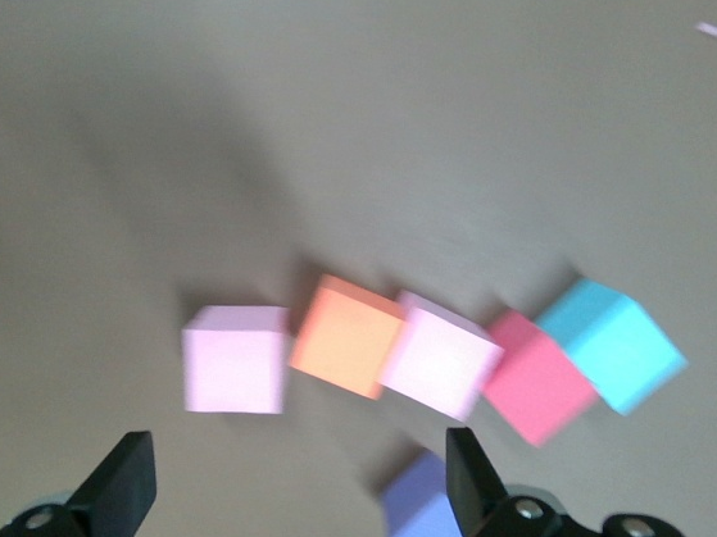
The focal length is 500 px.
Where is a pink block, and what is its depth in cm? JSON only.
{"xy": [538, 387], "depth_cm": 34.2}
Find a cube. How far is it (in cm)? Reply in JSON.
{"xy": [606, 332], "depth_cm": 33.5}
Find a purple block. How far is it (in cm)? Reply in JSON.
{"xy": [421, 522], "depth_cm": 35.6}
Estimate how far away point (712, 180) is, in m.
0.376
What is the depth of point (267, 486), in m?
0.415
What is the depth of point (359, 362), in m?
0.338
